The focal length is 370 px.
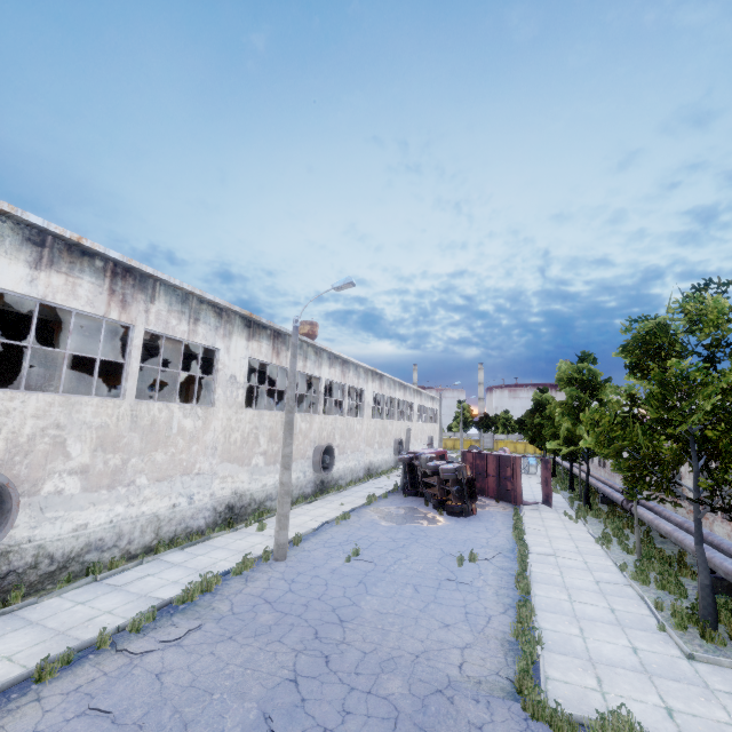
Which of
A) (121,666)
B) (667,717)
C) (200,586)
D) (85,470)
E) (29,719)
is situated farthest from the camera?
(85,470)

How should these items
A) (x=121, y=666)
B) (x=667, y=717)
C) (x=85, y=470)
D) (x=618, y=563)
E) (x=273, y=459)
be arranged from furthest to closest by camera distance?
(x=273, y=459) > (x=618, y=563) > (x=85, y=470) > (x=121, y=666) > (x=667, y=717)

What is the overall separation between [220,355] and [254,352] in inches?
94.8

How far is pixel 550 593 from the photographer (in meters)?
11.1

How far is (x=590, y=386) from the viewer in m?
23.0

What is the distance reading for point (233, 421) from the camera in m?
17.3

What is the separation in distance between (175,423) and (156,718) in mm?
9951

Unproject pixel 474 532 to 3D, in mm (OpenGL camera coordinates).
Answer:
(5122, -7886, -17344)

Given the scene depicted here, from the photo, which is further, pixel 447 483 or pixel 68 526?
pixel 447 483

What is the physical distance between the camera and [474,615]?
9625mm

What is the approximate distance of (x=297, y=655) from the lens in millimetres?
7715

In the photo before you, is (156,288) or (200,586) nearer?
(200,586)

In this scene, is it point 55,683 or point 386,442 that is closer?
point 55,683

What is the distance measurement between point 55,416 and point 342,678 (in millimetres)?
10264

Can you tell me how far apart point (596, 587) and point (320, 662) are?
9.32 m

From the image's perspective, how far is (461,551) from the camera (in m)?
14.6

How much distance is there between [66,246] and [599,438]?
16.5 meters

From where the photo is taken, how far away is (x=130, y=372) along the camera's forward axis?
41.6 feet

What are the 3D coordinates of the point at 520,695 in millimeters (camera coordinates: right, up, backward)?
(2871, -6114, -6781)

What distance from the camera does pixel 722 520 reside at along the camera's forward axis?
55.7 feet

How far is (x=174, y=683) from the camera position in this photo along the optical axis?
267 inches

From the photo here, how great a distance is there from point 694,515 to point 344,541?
11658 mm

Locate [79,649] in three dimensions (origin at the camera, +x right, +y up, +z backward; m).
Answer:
(-5.94, -5.86, -7.58)
